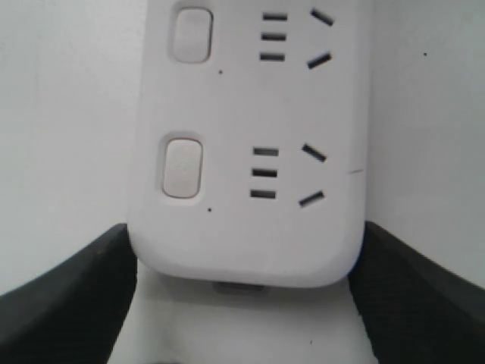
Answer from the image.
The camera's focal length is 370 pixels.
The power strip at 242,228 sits 17 mm from the gripper's fingertips.
